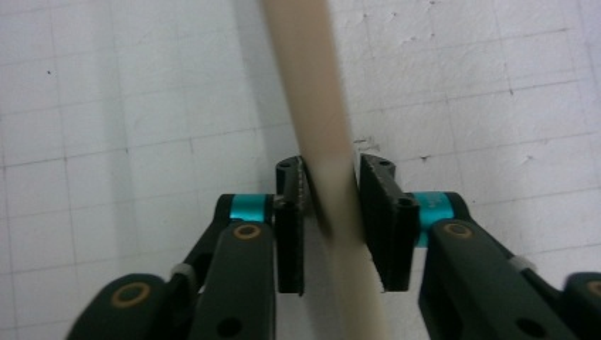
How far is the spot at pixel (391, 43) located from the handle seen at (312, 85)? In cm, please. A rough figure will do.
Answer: 4 centimeters
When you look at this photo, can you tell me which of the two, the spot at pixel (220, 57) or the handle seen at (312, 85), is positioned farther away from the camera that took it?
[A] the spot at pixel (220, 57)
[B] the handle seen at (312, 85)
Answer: A
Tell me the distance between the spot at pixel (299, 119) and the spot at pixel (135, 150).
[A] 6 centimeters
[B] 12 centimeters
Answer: A
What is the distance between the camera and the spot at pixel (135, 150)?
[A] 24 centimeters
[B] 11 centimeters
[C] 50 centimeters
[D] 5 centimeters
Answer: B
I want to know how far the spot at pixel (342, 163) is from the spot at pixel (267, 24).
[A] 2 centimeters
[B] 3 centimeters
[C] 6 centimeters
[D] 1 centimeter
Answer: C
